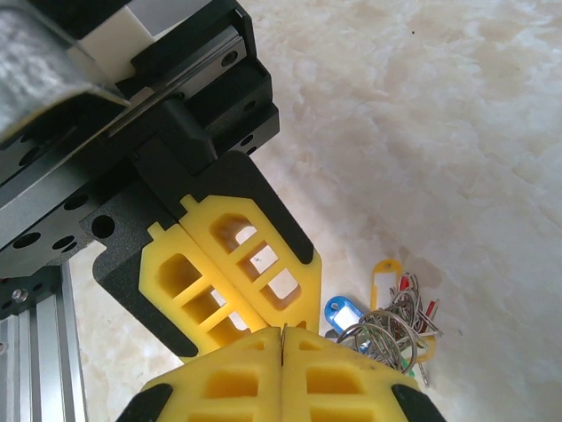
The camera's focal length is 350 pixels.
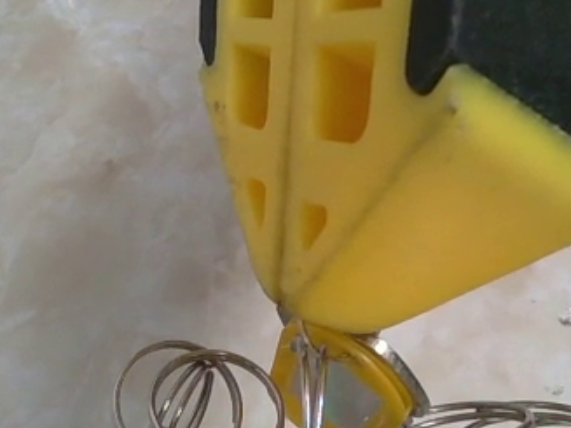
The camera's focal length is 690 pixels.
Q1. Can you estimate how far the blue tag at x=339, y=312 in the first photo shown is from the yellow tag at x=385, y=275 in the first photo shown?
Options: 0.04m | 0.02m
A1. 0.04m

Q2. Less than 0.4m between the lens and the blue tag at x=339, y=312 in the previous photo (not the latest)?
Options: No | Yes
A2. Yes

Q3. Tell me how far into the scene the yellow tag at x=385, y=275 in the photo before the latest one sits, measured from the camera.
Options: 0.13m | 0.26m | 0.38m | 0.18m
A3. 0.26m

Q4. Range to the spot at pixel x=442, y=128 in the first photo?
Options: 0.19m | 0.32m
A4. 0.32m

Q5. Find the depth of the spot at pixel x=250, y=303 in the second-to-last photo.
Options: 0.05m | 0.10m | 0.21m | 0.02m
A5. 0.10m

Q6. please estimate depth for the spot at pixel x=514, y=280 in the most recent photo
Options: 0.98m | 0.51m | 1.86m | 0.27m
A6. 0.27m

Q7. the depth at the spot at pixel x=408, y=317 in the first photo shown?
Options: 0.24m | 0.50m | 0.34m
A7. 0.24m

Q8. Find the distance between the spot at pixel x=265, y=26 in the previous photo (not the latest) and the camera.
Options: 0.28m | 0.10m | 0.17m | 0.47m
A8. 0.47m

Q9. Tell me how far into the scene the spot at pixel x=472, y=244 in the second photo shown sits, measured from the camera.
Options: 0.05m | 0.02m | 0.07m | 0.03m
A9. 0.07m

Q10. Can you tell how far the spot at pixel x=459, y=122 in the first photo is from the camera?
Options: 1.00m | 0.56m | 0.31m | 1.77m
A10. 0.31m

